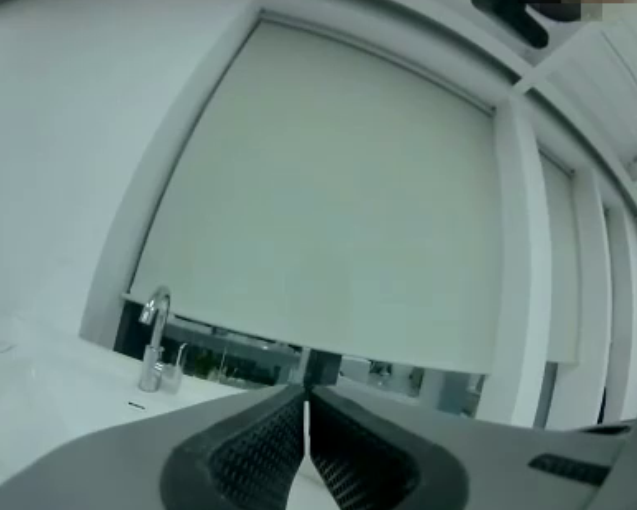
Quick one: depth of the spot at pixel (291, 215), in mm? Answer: Measured from the camera, the spot at pixel (291, 215) is 886 mm away.
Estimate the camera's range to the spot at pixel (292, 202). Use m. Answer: Relative to the camera, the spot at pixel (292, 202) sits at a depth of 0.897 m.
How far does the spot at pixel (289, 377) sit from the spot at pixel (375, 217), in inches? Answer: The straight-line distance between the spot at pixel (375, 217) and the spot at pixel (289, 377) is 39.7 in.
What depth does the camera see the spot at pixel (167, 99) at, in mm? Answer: The spot at pixel (167, 99) is at a depth of 676 mm.
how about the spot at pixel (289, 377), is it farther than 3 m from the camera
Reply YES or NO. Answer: NO
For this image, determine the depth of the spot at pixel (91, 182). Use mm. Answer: In camera coordinates, the spot at pixel (91, 182) has a depth of 569 mm.
